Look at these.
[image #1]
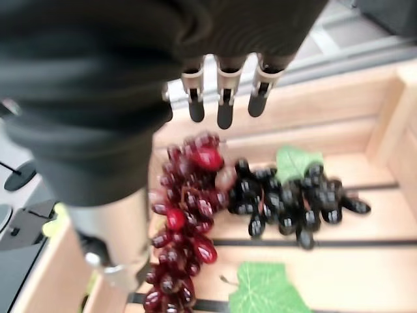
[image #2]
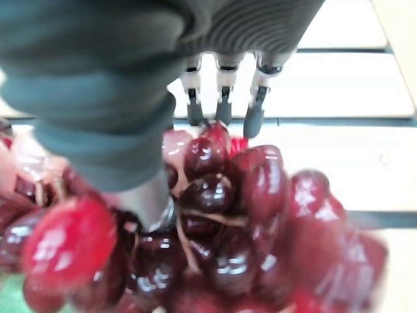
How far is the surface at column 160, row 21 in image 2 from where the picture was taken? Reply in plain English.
Its depth is about 4.5 centimeters.
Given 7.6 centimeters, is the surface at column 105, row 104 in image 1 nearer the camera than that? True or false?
True
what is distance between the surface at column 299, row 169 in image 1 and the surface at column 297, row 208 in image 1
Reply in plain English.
Straight line: 5.0 centimeters.
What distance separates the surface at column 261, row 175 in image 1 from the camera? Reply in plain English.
About 26.5 centimeters from the camera.
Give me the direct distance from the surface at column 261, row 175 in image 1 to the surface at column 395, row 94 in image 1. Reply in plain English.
15.3 centimeters or so.
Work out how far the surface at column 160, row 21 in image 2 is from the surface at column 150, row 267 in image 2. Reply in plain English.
It's about 9.3 centimeters.
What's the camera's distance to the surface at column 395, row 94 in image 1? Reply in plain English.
The surface at column 395, row 94 in image 1 sits about 20.0 centimeters away.
